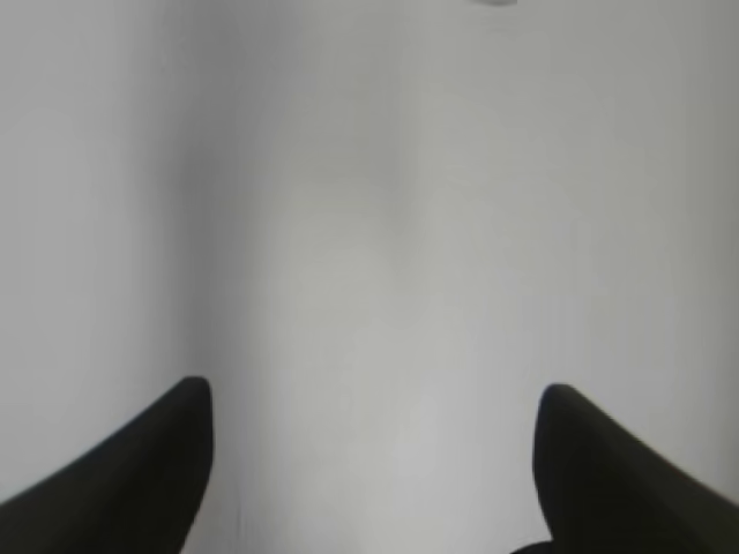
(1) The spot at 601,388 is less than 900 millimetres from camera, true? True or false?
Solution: true
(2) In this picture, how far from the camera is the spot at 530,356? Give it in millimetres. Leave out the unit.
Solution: 364
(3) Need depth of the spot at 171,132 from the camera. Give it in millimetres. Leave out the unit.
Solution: 351
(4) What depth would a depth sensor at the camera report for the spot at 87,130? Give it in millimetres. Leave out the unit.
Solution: 350
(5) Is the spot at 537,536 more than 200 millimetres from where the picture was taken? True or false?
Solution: true
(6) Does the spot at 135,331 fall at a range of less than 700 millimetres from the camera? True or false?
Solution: true
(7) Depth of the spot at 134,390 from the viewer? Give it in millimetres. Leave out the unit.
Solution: 356
